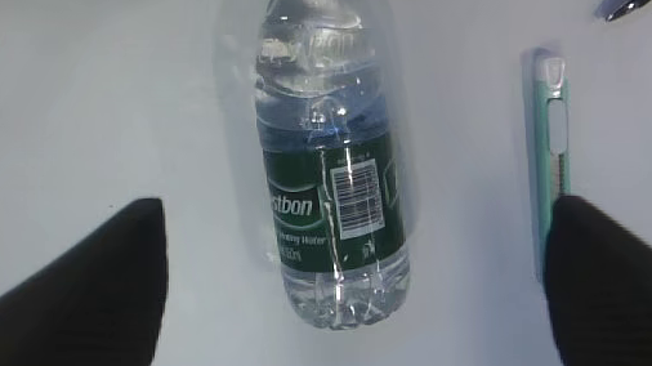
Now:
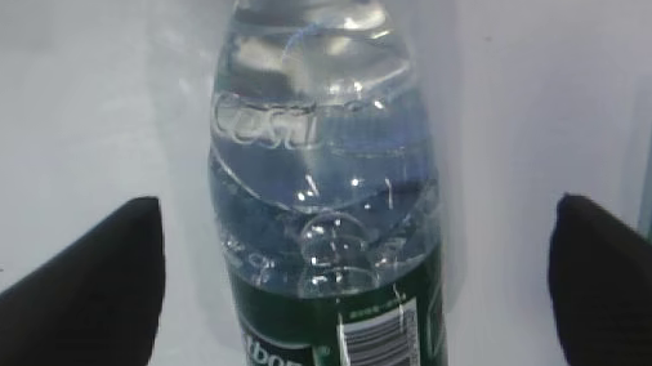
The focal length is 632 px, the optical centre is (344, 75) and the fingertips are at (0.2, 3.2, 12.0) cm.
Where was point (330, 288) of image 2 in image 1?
[325, 144]
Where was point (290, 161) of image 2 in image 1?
[300, 68]
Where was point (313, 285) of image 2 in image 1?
[315, 143]
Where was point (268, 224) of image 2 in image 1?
[288, 110]
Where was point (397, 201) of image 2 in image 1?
[362, 93]
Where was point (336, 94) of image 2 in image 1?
[324, 30]
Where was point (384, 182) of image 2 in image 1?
[352, 81]
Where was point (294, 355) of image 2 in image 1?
[306, 194]
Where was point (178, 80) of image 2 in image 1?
[232, 66]
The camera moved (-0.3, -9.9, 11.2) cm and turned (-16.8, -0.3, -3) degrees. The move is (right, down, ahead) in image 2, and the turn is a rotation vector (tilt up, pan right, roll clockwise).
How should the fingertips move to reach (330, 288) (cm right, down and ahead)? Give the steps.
In image 1: (325, 144)
Lens distortion: small
Without the rotation = (325, 144) rotated by (16.8, 0.3, 3) degrees = (329, -44)
Parallax in y = -44 − 288 = -332 px
Pixels from centre = -44 − 75 = -119 px
Depth = (focal length × move down − pixels from centre × move ahead) ÷ parallax = (632 × (-9.9) − (-119) × 11.2) ÷ (-332) = (-6256.8 − (-1332.8)) ÷ (-332) = -4924 ÷ (-332) = 14.8 cm
Right of the camera = (x − centre x) × depth ÷ focal length = (330 − 344) × 14.8 ÷ 632 = -0.3 cm
Down from the camera = (y − centre y) × depth ÷ focal length = (288 − 75) × 14.8 ÷ 632 = 5.0 cm
From the fingertips = (right, down, depth) − fingertips = (-0.3, 5.0, 14.8) − (0.2, 3.2, 12.0) = (-0.5, 1.8, 2.8) cm
Between the fingers? no
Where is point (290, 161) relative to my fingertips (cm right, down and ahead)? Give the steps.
In image 1: (300, 68)
Lens distortion: small
Without the rotation = (300, 68) rotated by (16.8, 0.3, 3) degrees = (307, -126)
Parallax in y = -126 − 161 = -287 px
Pixels from centre = -126 − 75 = -201 px
Depth = (focal length × move down − pixels from centre × move ahead) ÷ parallax = (632 × (-9.9) − (-201) × 11.2) ÷ (-287) = (-6256.8 − (-2251.2)) ÷ (-287) = -4005.6 ÷ (-287) = 14.0 cm
Right of the camera = (x − centre x) × depth ÷ focal length = (290 − 344) × 14.0 ÷ 632 = -1.2 cm
Down from the camera = (y − centre y) × depth ÷ focal length = (161 − 75) × 14.0 ÷ 632 = 1.9 cm
From the fingertips = (right, down, depth) − fingertips = (-1.2, 1.9, 14.0) − (0.2, 3.2, 12.0) = (-1.4, -1.3, 2.0) cm
Between the fingers? no
